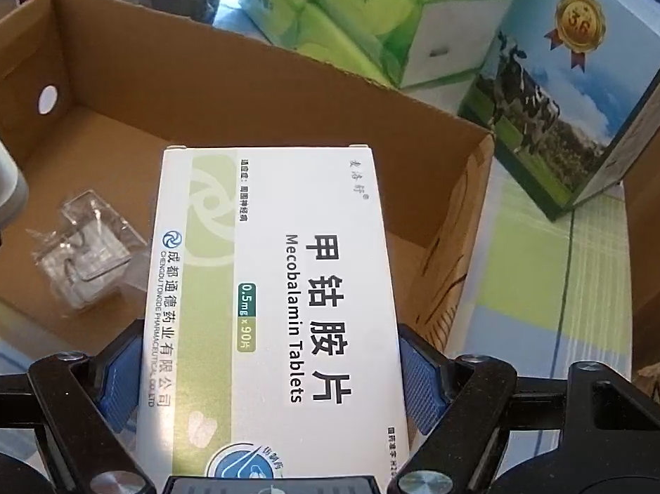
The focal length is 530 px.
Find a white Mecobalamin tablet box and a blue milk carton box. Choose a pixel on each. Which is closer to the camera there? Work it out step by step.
White Mecobalamin tablet box: pixel (270, 330), depth: about 12.6 cm
Blue milk carton box: pixel (586, 68), depth: about 33.3 cm
Compare the depths: 12.6 < 33.3
Answer: white Mecobalamin tablet box
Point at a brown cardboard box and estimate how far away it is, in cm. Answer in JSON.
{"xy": [140, 81], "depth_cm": 38.7}
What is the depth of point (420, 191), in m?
0.346
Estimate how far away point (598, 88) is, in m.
0.330
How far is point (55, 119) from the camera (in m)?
0.429
